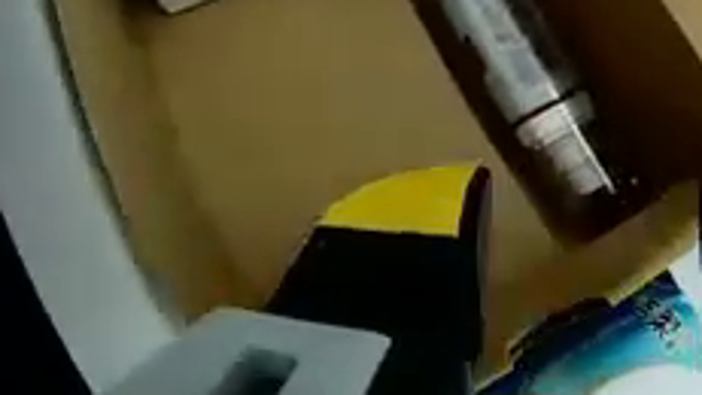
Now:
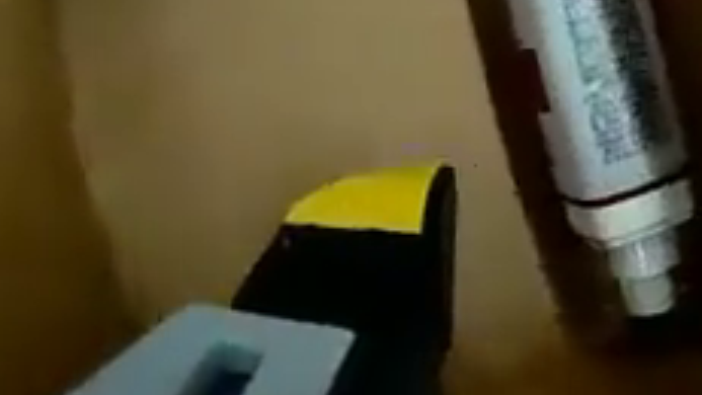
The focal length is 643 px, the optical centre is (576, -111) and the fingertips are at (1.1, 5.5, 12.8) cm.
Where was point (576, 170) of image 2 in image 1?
[510, 100]
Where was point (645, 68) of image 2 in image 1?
[535, 26]
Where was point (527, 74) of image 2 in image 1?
[468, 52]
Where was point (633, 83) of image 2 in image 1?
[530, 36]
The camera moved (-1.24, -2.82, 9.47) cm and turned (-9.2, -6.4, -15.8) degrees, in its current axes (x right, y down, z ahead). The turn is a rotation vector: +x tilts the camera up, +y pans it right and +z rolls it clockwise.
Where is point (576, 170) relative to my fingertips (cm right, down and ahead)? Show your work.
In image 1: (510, 100)
Lens distortion: large, but it mostly cancels out here
Without the rotation = (510, 100) rotated by (9.2, 6.4, 15.8) degrees = (544, -25)
Parallax in y = -25 - 170 = -195 px
Pixels from centre = -25 - (-111) = 86 px
Depth = (focal length * move down - pixels from centre * move ahead) / parallax = (643 * (-2.82) - 86 * 9.47) / (-195) = (-1813.26 - 814.42) / (-195) = -2627.68 / (-195) = 13.5 cm
Right of the camera ~ 0.0 cm
Down from the camera ~ 6.3 cm
From the fingertips = (right, down, depth) - fingertips = (0.0, 6.3, 13.5) - (1.1, 5.5, 12.8) = (-1.1, 0.8, 0.7) cm
Is that point where the fingertips would close? maybe
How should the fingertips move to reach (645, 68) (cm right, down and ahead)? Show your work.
In image 1: (535, 26)
Lens distortion: small
Without the rotation = (535, 26) rotated by (9.2, 6.4, 15.8) degrees = (585, -84)
Parallax in y = -84 - 68 = -152 px
Pixels from centre = -84 - (-111) = 27 px
Depth = (focal length * move down - pixels from centre * move ahead) / parallax = (643 * (-2.82) - 27 * 9.47) / (-152) = (-1813.26 - 255.69) / (-152) = -2068.95 / (-152) = 13.6 cm
Right of the camera = (x - centre x) * depth / focal length = (645 - 576) * 13.6 / 643 = 1.5 cm
Down from the camera = (y - centre y) * depth / focal length = (68 - (-111)) * 13.6 / 643 = 3.8 cm
From the fingertips = (right, down, depth) - fingertips = (1.5, 3.8, 13.6) - (1.1, 5.5, 12.8) = (0.4, -1.7, 0.8) cm
Is that point where the fingertips would close? maybe
